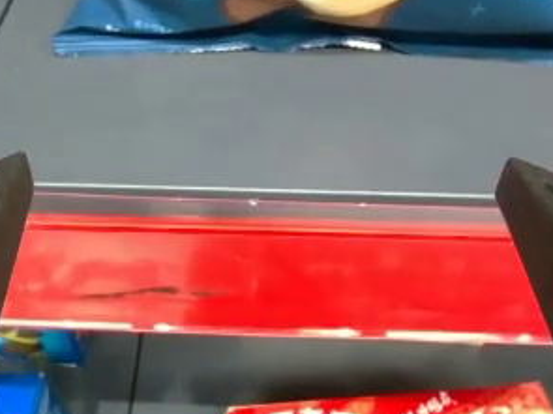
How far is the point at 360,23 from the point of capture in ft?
0.745

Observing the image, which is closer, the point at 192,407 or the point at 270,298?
the point at 270,298

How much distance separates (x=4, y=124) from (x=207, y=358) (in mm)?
421

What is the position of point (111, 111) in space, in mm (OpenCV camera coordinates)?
(-60, -35, 216)

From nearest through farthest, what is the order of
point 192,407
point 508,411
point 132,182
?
point 132,182, point 508,411, point 192,407

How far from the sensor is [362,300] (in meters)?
0.203

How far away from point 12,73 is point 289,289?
13.5cm

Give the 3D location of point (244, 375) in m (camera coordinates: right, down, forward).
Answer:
(-0.031, 0.159, 0.583)

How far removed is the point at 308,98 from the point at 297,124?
0.015 m

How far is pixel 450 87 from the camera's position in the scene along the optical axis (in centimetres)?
23.3

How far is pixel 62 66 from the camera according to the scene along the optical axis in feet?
0.760

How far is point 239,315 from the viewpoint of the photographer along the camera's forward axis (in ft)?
0.672

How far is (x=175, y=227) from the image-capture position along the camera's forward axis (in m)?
0.190

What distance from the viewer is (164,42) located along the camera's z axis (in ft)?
0.778

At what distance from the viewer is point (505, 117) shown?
224mm

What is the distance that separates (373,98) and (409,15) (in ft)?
0.104

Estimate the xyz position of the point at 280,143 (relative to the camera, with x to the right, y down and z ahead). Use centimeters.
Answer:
(0.1, -2.2, 20.9)

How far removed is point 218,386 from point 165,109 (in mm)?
412

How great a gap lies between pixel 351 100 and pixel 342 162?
31mm

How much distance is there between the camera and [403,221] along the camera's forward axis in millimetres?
193

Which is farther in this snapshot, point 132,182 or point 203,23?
point 203,23

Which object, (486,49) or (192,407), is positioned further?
(192,407)

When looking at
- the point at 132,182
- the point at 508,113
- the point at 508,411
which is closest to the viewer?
the point at 132,182
